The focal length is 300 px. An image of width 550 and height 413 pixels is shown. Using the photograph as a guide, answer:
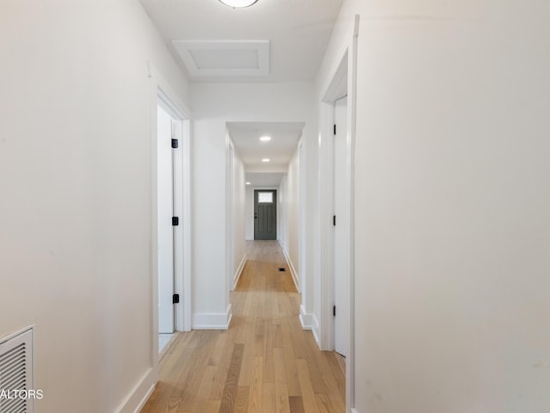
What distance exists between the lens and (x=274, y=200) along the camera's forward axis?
38.7 ft

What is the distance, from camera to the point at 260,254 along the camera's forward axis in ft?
25.4

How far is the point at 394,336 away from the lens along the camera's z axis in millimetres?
1094

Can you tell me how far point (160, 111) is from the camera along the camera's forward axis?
9.07ft

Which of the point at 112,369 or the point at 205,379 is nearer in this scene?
the point at 112,369

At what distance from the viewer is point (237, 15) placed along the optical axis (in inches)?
74.8

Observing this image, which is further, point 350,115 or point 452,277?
point 350,115

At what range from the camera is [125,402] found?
1.57 m

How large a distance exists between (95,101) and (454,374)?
5.28 ft

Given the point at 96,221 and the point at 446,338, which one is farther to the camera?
the point at 96,221

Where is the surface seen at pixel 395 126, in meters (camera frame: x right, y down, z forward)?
(0.43, -0.29, 1.09)

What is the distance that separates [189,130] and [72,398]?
226 centimetres

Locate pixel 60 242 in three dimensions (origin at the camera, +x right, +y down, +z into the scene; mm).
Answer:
(-788, 131, 1071)

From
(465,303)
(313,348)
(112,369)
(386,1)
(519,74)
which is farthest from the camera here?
(313,348)

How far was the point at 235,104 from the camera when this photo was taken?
9.64 feet

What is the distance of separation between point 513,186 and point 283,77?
102 inches

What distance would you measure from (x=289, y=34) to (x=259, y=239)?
9.81m

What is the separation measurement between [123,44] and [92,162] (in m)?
0.73

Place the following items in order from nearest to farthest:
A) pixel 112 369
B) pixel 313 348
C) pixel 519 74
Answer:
pixel 519 74 < pixel 112 369 < pixel 313 348

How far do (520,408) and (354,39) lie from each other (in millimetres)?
1579

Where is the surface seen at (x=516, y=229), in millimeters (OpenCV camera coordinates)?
(439, 42, 558)

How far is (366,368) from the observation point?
4.61ft

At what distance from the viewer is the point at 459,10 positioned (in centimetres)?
72
